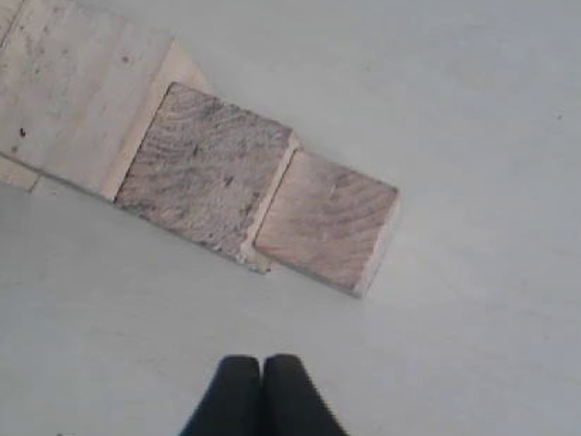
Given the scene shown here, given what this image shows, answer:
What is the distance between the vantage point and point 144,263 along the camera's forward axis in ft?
0.927

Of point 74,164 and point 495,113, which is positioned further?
point 495,113

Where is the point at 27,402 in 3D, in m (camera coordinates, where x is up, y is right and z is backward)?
(-0.075, -0.107, -0.280)

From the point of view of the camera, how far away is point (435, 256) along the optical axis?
267 millimetres

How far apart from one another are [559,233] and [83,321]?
18.8 cm

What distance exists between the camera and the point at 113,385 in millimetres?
276

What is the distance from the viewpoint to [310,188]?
235 millimetres

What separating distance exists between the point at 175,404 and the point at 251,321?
44mm

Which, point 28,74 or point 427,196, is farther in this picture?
point 427,196

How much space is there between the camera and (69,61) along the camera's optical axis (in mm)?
233

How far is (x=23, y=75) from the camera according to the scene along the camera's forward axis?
0.771 ft

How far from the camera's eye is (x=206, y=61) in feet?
0.963

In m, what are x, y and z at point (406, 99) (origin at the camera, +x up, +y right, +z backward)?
(0.047, 0.046, -0.279)

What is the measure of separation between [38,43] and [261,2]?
0.326ft

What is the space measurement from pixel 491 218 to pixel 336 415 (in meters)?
0.094

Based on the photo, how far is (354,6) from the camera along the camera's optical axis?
0.947 feet

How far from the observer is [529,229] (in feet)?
0.867

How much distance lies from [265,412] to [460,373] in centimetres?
17.6

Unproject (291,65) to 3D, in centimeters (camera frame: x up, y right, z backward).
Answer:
(6.3, 0.0, -28.8)

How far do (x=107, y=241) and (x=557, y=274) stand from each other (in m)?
0.176
